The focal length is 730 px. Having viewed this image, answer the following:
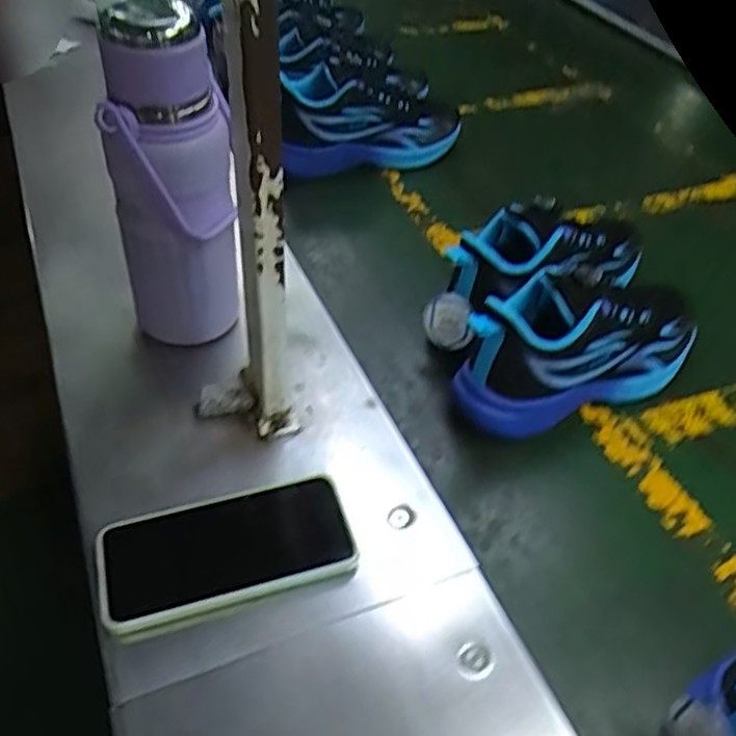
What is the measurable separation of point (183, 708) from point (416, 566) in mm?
169

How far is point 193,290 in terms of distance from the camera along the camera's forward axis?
0.593m

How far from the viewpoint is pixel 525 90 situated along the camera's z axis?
1119 mm

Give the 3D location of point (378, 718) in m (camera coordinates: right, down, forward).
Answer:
(0.006, 0.201, 0.416)

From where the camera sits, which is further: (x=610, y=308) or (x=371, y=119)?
(x=371, y=119)

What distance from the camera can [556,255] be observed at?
64.0 cm

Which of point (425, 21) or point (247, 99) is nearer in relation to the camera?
point (247, 99)

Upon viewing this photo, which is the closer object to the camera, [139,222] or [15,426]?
[139,222]

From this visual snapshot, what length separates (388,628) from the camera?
1.506ft

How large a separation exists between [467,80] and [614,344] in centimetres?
65.7

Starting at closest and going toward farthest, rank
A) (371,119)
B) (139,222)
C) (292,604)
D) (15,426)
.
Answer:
(292,604) → (139,222) → (371,119) → (15,426)

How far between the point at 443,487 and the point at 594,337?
16.6 cm

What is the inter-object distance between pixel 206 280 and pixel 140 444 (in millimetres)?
140

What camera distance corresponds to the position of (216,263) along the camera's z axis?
1.900 feet

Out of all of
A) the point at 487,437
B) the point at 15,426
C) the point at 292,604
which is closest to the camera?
the point at 292,604

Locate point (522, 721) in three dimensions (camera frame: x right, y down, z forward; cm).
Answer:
(9.0, 20.6, 42.2)

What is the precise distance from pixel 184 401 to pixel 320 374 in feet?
0.377

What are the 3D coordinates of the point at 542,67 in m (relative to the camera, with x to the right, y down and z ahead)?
(0.292, -0.505, 1.219)

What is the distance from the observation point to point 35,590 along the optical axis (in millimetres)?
1445

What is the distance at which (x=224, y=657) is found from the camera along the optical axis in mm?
441

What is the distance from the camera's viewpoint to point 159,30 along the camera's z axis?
47.6cm

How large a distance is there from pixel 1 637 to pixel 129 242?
47.12 inches

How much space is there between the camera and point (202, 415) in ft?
1.880
